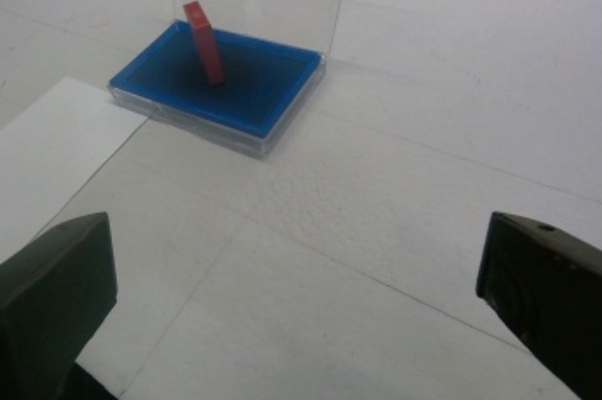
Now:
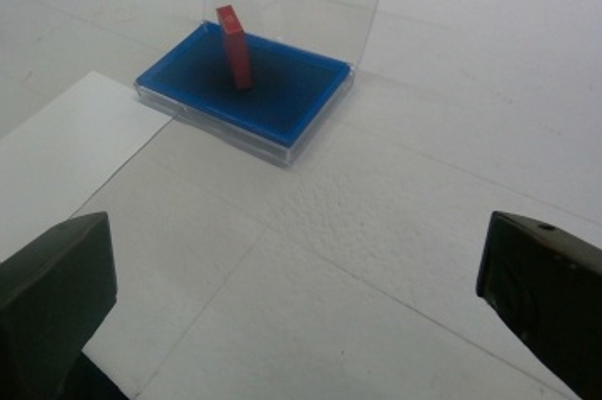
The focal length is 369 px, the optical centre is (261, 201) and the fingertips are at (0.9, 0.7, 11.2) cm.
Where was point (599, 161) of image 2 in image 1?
[567, 132]
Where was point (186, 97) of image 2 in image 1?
[160, 95]
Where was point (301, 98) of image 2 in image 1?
[274, 90]
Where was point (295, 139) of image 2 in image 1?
[269, 130]
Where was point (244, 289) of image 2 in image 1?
[225, 280]
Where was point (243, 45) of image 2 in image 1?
[211, 40]
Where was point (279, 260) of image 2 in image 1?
[259, 250]
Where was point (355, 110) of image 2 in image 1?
[329, 98]
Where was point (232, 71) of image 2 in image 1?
[204, 67]
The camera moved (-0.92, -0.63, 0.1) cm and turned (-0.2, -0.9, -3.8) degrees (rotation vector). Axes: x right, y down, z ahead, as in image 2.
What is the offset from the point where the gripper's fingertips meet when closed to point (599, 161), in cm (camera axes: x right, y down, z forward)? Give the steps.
In image 1: (567, 132)
Lens distortion: small
Without the rotation = (567, 132) rotated by (0.2, 0.9, 3.8) degrees = (581, 151)
Shift in x = 581 − 599 = -18 px
Pixels from centre = 581 − 261 = 320 px
Depth = (focal length × move right − pixels from centre × move ahead) ÷ shift = (369 × (-0.92) − 320 × 0.1) ÷ (-18) = (-339.48 − 32) ÷ (-18) = -371.48 ÷ (-18) = 20.6 cm
Right of the camera ≈ 19.1 cm
Down from the camera ≈ -2.3 cm
Offset = (right, down, depth) − fingertips = (19.1, -2.3, 20.6) − (0.9, 0.7, 11.2) = (18.2, -3.0, 9.4) cm
If I closed now, would that point be between the fingertips? no
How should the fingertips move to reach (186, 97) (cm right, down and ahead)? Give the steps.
In image 1: (160, 95)
Lens distortion: small
Without the rotation = (160, 95) rotated by (0.2, 0.9, 3.8) degrees = (173, 88)
Shift in x = 173 − 186 = -13 px
Pixels from centre = 173 − 261 = -88 px
Depth = (focal length × move right − pixels from centre × move ahead) ÷ shift = (369 × (-0.92) − (-88) × 0.1) ÷ (-13) = (-339.48 − (-8.8)) ÷ (-13) = -330.68 ÷ (-13) = 25.4 cm
Right of the camera ≈ -5.1 cm
Down from the camera ≈ -7.3 cm
Offset = (right, down, depth) − fingertips = (-5.1, -7.3, 25.4) − (0.9, 0.7, 11.2) = (-6.0, -8.0, 14.2) cm
If I closed now, would that point be between the fingertips? no
